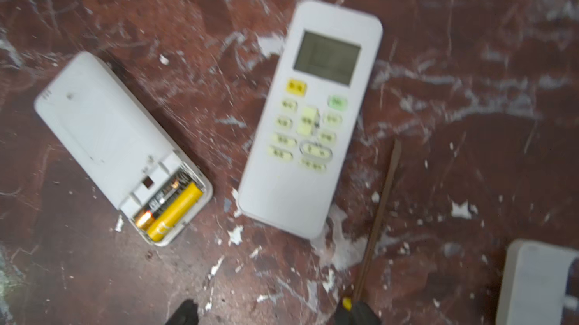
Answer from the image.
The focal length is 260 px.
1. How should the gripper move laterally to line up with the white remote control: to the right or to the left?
right
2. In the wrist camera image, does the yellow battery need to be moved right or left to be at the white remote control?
right
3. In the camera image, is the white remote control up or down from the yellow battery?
up
